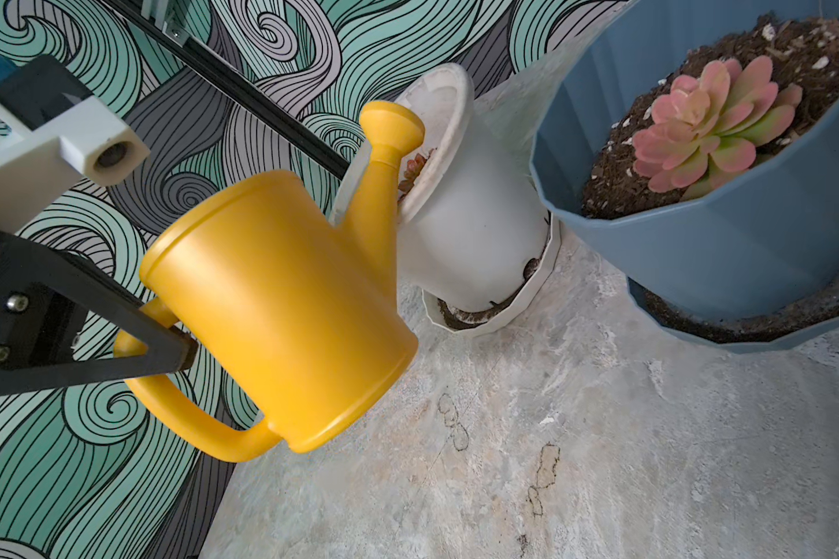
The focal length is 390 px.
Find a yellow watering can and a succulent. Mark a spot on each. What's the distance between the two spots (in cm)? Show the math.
Yellow watering can: at (280, 286), depth ≈ 19.0 cm
Succulent: at (723, 112), depth ≈ 16.2 cm
Offset in the image plane ≈ 20.7 cm
Depth offset = 19.0 - 16.2 = 2.8 cm
Total distance = sqrt(offset in the image plane^2 + depth offset^2) = sqrt(20.7^2 + 2.8^2) = 20.9 cm
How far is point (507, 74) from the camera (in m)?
0.541
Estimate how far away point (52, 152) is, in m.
0.171
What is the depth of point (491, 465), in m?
0.298
